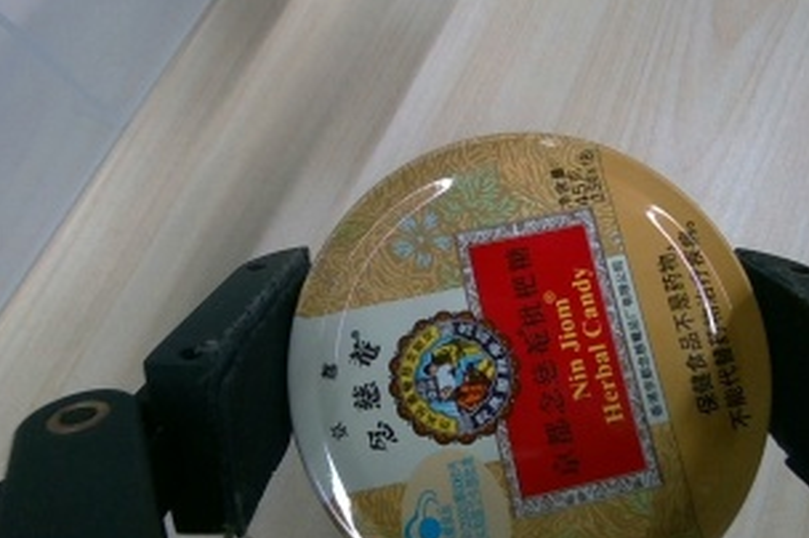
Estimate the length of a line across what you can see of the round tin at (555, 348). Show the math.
Actual size ≈ 6.6 cm
Opposite edges: (291, 348), (765, 348)
Size in the image = 765 − 291 = 474 px
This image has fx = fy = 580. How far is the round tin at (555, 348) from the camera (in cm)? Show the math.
Distance = focal length × actual size / size in the image = 580 × 6.6 / 474 = 8.1 cm
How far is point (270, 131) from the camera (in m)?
0.157
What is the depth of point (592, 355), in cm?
7.9
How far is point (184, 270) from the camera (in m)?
0.146
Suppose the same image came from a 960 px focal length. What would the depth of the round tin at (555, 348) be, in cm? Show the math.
Distance = focal length × actual size / size in the image = 960 × 6.6 / 474 = 13.4 cm
